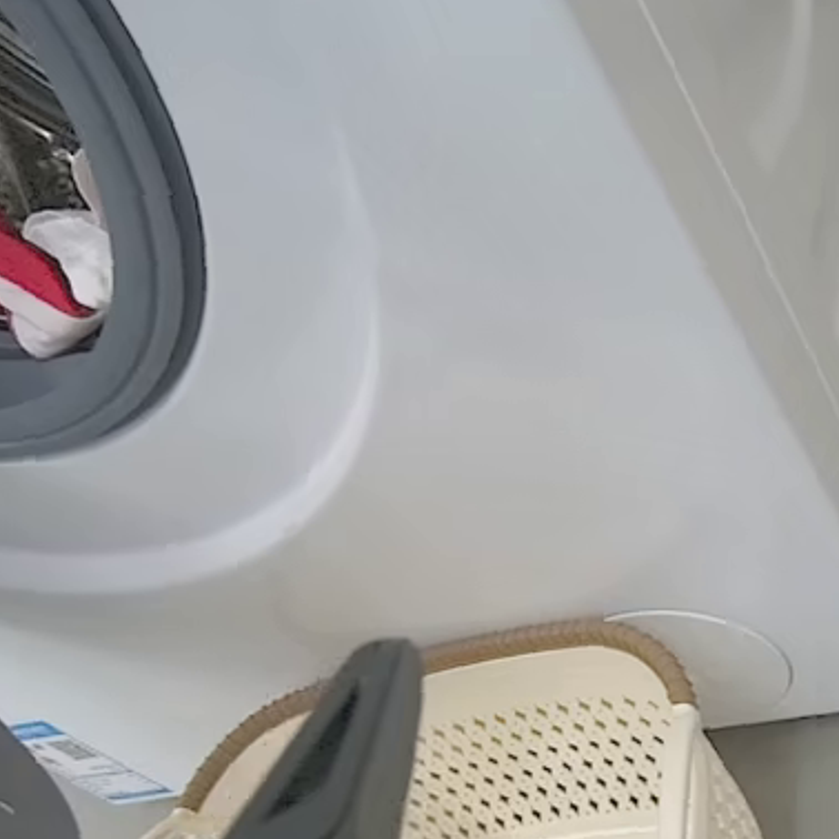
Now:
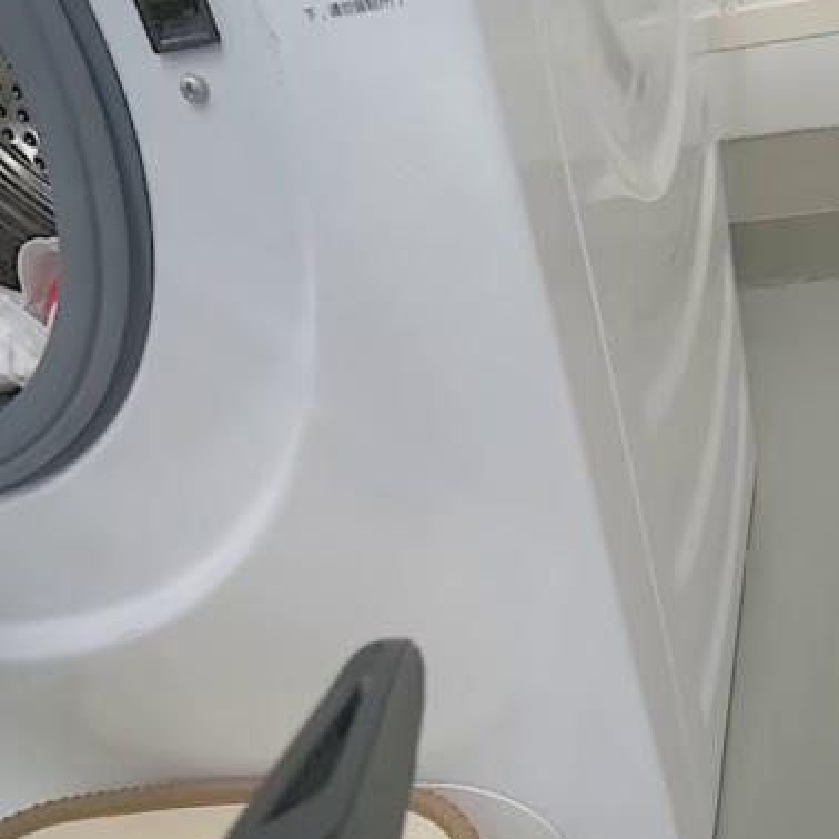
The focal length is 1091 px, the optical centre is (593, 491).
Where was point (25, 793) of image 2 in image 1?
[254, 694]
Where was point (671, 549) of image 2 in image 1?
[826, 313]
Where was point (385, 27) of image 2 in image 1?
out of view
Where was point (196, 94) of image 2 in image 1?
out of view
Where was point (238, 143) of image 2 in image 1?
out of view
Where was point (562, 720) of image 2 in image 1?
[741, 525]
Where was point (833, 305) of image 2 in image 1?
out of view
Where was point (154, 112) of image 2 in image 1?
out of view
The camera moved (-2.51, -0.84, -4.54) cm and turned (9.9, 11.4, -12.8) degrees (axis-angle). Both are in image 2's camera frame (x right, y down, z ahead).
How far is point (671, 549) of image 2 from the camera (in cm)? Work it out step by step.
Match in image 1: (826, 313)
Lens distortion: small
With the camera's turn undone = (826, 313) rotated by (-9.9, -11.4, 12.8) degrees = (617, 534)
Parallax in x = 617 − 671 = -54 px
Pixels from centre = 617 − 593 = 24 px
Depth = (focal length × move right − pixels from centre × move ahead) / parallax = (1091 × (-2.51) − 24 × (-4.54)) / (-54) = (-2738.41 − (-108.96)) / (-54) = -2629.45 / (-54) = 48.7 cm
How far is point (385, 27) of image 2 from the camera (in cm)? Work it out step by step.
Match in image 1: out of view, so can't triangulate
Depth ≈ 29.5 cm
